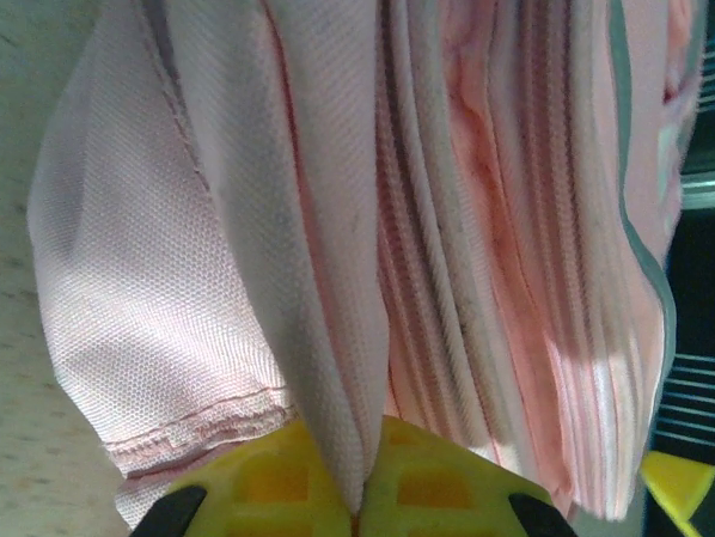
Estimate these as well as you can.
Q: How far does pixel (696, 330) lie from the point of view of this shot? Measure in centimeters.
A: approx. 66 centimeters
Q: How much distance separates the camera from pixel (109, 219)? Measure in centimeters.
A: approx. 9 centimeters
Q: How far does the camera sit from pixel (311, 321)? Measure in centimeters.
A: approx. 7 centimeters
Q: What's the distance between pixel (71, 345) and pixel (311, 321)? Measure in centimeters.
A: approx. 7 centimeters
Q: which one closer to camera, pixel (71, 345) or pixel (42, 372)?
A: pixel (71, 345)
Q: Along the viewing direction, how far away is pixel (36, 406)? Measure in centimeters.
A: approx. 13 centimeters
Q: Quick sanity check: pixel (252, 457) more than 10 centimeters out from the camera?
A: nope
